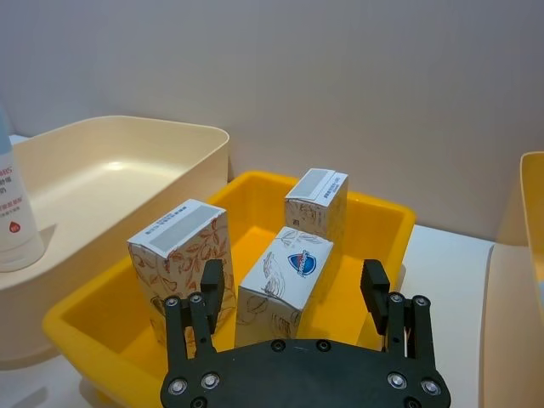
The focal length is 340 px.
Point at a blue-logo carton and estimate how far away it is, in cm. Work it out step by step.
Position in the image: (288, 276)
Edges: (245, 276), (307, 303)
Size in the image = sqrt((307 - 245)**2 + (303 - 276)**2) = 68 px
Physical size ~ 3.5 cm
Depth = focal length * physical size / size in the image = 340 * 3.5 / 68 = 17.5 cm
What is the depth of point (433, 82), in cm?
33.4
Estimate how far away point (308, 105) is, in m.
0.399
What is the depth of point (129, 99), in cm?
51.2
